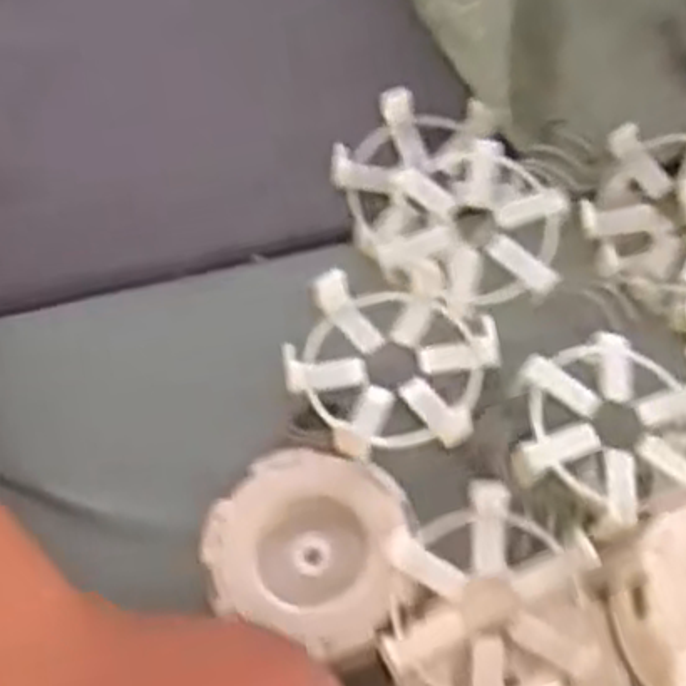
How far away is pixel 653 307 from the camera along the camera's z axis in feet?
1.190

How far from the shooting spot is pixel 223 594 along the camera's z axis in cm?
32.5

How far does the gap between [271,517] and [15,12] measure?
0.225m

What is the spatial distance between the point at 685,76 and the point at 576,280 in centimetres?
8.5

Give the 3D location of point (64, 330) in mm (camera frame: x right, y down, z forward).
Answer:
(-91, -4, 389)

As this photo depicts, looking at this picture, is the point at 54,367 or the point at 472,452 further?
the point at 54,367

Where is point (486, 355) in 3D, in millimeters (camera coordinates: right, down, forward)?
(42, 4, 341)

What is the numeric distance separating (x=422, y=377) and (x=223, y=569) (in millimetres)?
78

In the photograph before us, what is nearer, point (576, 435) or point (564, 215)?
point (576, 435)

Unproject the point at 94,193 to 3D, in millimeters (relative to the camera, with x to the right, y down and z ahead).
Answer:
(-85, -51, 407)

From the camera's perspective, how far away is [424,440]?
0.332 meters

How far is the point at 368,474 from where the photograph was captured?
0.334 meters

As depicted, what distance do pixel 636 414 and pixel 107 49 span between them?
0.245 metres

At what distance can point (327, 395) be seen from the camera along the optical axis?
345mm

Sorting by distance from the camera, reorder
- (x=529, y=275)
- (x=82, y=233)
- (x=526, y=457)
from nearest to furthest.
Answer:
(x=526, y=457)
(x=529, y=275)
(x=82, y=233)

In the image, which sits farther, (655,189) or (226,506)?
(655,189)

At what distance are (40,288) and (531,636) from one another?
197mm

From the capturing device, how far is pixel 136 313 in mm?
389

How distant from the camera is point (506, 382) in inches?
13.44

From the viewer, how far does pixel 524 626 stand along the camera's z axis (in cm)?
31.0

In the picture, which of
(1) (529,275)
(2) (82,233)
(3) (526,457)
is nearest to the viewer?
(3) (526,457)

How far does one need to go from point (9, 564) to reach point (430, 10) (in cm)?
20.8

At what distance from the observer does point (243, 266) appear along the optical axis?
39.0 centimetres
